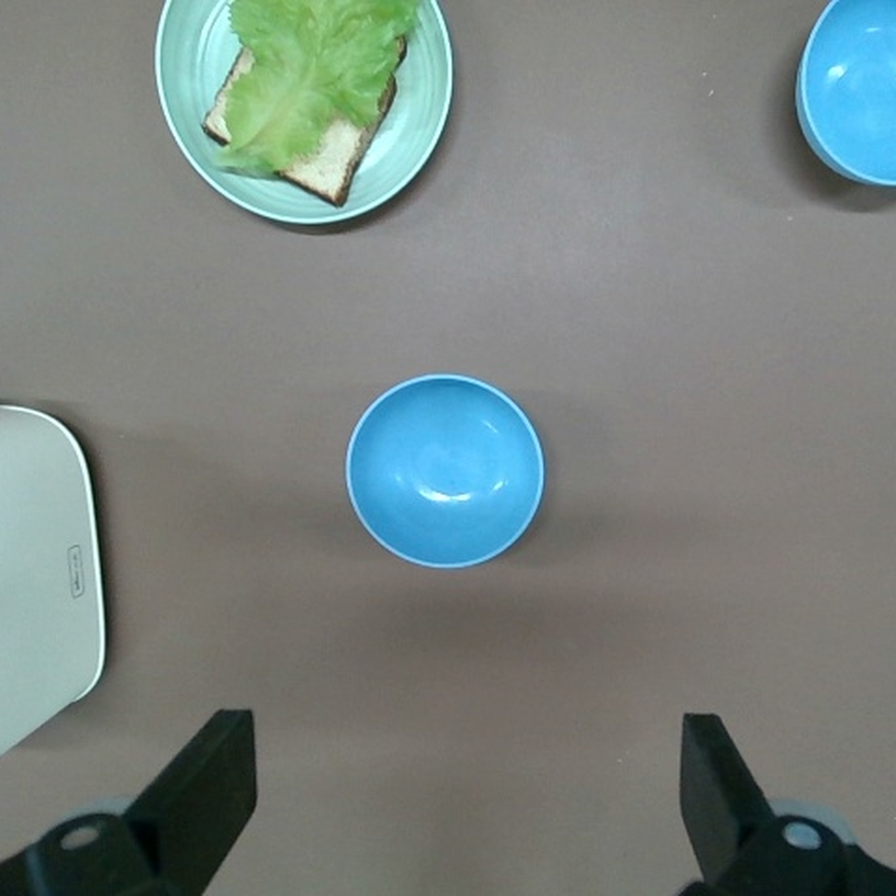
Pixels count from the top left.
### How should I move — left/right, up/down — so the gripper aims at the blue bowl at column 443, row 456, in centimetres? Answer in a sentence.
Move 4.5 cm left and 2.9 cm up.

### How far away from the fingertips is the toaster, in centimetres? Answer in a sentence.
It measures 41.9 cm.

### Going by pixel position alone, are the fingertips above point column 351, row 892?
Yes.

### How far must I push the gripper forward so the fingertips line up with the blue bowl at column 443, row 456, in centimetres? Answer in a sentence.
It's 37.5 cm.

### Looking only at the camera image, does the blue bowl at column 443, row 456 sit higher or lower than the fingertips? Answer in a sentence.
In the camera image, the blue bowl at column 443, row 456 appears higher than the fingertips.

